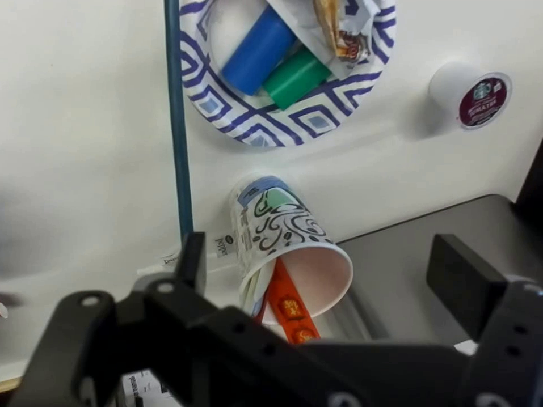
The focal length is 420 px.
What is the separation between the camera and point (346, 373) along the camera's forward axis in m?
0.087

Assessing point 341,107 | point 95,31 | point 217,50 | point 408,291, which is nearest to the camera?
point 95,31

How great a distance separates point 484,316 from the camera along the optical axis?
0.432 ft

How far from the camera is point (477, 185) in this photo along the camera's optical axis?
0.471 m

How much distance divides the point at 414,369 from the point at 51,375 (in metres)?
0.074

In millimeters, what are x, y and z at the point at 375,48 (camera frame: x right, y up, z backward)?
(72, 109, -300)

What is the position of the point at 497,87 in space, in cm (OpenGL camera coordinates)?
(17.4, 9.0, -33.8)

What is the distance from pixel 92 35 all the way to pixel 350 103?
19.0 centimetres

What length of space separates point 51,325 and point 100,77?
0.236 m

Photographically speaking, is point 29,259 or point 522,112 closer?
point 29,259

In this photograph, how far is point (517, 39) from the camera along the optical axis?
369 mm

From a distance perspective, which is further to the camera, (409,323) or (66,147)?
(409,323)

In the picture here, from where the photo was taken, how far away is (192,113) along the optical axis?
32.2cm

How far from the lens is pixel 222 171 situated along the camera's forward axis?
36.4 cm

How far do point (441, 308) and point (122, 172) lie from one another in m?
0.305

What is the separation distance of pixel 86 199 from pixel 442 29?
1.051 feet

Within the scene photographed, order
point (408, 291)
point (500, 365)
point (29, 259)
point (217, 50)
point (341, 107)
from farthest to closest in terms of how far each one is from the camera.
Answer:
point (408, 291) > point (29, 259) > point (341, 107) > point (217, 50) > point (500, 365)

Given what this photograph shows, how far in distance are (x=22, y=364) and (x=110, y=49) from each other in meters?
0.372

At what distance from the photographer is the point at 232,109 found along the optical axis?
308mm

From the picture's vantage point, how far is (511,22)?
14.05 inches

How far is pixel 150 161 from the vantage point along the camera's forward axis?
33.8 centimetres

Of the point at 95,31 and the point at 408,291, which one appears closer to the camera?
the point at 95,31

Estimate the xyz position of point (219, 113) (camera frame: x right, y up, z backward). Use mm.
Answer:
(-38, 66, -300)
